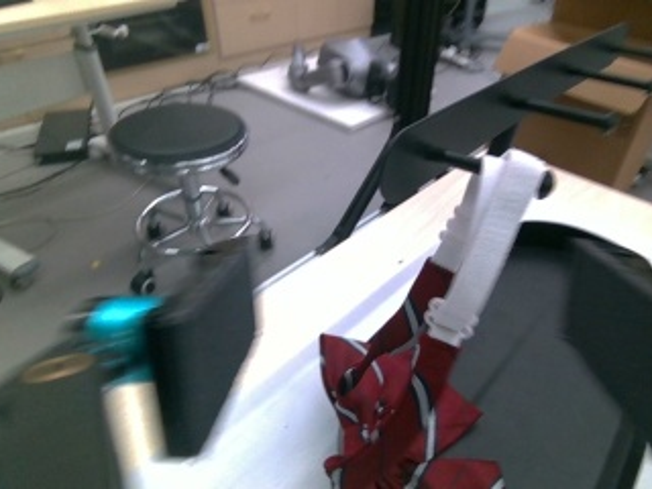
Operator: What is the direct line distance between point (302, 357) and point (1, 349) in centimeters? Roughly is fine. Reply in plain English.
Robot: My estimate is 111 cm.
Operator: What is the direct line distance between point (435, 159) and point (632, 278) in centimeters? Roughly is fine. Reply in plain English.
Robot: My estimate is 8 cm.
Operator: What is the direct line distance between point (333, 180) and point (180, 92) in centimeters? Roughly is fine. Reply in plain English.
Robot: My estimate is 120 cm.
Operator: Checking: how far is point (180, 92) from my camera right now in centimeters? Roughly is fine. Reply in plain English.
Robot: It's about 241 cm away.
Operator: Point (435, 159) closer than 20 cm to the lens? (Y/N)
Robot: Y
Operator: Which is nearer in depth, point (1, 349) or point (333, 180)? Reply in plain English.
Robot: Point (1, 349) is in front.
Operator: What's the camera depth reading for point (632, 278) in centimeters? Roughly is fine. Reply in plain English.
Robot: Point (632, 278) sits about 8 cm away.
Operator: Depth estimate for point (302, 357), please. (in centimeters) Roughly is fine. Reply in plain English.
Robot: Roughly 30 cm from the viewpoint.
